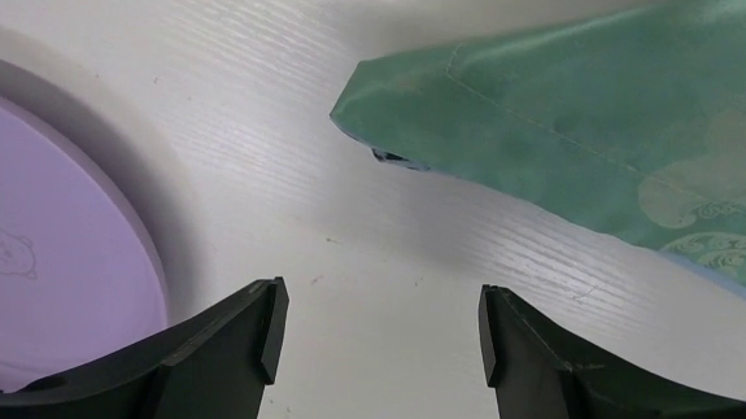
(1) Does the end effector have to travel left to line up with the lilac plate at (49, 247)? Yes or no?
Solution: yes
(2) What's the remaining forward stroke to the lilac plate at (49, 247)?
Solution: 3 in
